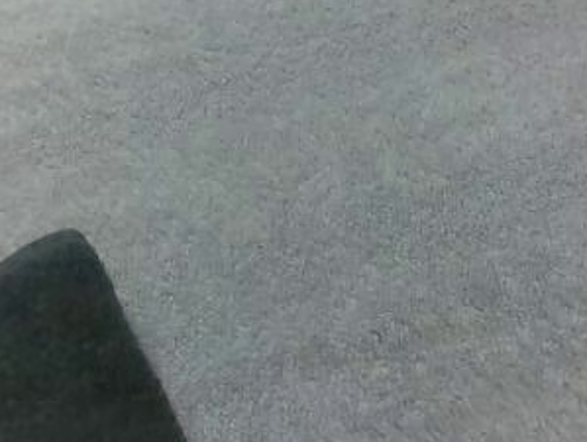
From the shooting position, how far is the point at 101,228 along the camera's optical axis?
1.516 feet

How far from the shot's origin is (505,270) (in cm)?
41.4

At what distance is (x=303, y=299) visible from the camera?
0.420 m

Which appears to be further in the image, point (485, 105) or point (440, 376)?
point (485, 105)

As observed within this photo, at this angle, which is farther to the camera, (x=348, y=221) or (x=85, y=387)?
(x=348, y=221)

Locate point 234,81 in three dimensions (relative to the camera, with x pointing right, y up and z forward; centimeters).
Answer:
(-2.5, 5.9, 51.2)

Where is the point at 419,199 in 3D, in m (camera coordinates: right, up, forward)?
(0.047, 0.008, 0.446)

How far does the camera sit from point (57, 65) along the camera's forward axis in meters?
0.538

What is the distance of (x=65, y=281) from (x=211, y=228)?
70mm

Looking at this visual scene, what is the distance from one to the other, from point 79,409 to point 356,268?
117 mm

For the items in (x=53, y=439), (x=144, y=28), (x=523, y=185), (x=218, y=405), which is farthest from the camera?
(x=144, y=28)

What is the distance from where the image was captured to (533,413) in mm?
371

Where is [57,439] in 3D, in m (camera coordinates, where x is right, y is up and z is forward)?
(-0.068, -0.063, 0.351)

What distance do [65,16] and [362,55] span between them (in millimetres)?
145

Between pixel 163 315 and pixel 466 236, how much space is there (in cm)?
11.2

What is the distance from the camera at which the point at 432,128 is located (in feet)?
1.549

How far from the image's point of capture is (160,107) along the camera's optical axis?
1.667 ft

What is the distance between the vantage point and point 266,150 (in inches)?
18.84

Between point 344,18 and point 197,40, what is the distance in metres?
0.066

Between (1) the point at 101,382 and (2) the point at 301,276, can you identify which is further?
(2) the point at 301,276

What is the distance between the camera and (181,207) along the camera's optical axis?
46.3 cm

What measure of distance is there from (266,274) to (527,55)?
15.1 cm

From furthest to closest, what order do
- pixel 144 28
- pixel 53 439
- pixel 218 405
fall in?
pixel 144 28
pixel 218 405
pixel 53 439
